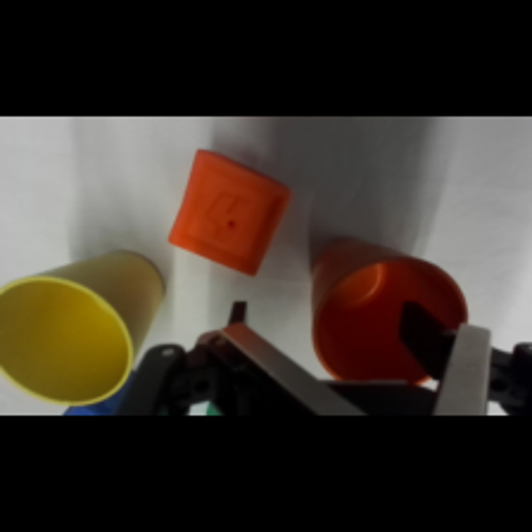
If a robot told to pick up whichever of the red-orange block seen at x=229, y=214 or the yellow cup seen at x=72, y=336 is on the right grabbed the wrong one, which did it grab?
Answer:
the yellow cup
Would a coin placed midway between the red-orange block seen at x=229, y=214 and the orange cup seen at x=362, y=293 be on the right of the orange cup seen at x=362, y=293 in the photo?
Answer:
no
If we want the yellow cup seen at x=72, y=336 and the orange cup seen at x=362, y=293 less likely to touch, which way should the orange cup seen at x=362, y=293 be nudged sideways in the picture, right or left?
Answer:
right
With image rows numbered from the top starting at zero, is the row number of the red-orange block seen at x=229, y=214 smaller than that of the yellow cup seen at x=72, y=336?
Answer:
yes
